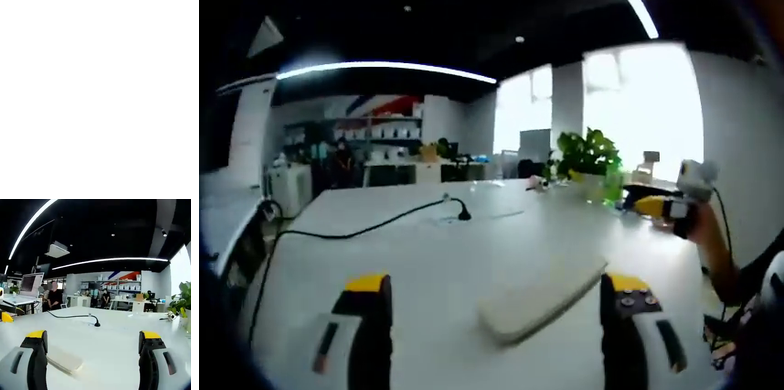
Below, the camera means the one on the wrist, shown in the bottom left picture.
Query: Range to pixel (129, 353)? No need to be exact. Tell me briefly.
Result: The camera is 22 centimetres from pixel (129, 353).
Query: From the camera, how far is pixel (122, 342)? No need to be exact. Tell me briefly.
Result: Pixel (122, 342) sits about 31 centimetres away.
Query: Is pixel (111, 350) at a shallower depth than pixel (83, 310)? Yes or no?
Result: Yes
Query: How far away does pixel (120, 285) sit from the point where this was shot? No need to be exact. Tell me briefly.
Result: Its depth is about 494 centimetres.
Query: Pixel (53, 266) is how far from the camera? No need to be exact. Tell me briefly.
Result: That's 472 centimetres.
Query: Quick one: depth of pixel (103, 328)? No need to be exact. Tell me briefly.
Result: It's roughly 46 centimetres from the lens.
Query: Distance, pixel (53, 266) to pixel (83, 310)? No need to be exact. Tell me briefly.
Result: The distance is about 495 centimetres.
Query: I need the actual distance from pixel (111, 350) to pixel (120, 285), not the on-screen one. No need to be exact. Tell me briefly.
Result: Roughly 496 centimetres.
